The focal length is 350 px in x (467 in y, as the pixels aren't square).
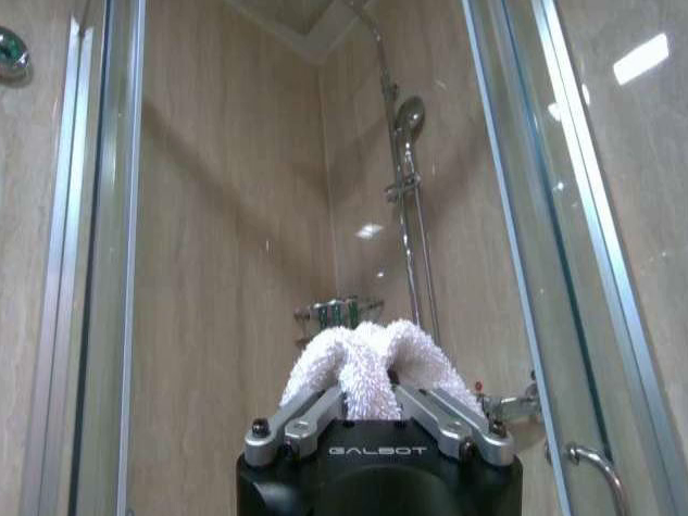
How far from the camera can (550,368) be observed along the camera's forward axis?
419 millimetres

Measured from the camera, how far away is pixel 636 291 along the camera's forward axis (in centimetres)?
69.4

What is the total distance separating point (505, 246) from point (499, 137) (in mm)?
447

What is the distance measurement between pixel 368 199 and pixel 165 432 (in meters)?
0.85

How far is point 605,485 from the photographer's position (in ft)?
1.31

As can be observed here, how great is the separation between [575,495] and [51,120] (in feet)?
3.80

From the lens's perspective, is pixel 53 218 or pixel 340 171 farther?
pixel 340 171

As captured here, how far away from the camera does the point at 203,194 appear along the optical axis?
109.1 cm

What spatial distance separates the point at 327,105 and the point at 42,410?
1.22 meters

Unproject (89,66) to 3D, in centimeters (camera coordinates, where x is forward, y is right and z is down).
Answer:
(88.0, -62.9, -35.5)

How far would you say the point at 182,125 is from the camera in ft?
3.60

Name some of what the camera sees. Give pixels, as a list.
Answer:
- towel (366, 361)

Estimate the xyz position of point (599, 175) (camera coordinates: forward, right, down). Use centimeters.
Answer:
(74.3, 54.6, -13.2)

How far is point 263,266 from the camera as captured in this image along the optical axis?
1178mm

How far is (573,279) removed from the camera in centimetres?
45.0

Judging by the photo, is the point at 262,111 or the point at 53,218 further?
the point at 262,111

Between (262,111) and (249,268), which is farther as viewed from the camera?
(262,111)

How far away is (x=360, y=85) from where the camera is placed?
4.572 ft
